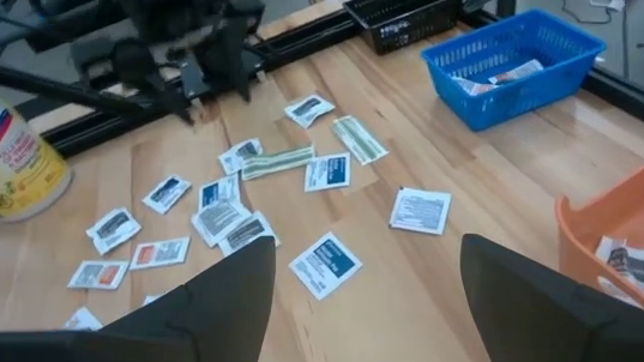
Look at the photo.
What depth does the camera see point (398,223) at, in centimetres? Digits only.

35.7

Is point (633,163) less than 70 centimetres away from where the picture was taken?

Yes

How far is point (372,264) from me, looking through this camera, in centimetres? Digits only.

33.6

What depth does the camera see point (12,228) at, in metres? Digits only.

0.504

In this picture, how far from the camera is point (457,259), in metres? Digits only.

0.319

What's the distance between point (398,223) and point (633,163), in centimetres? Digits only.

21.9

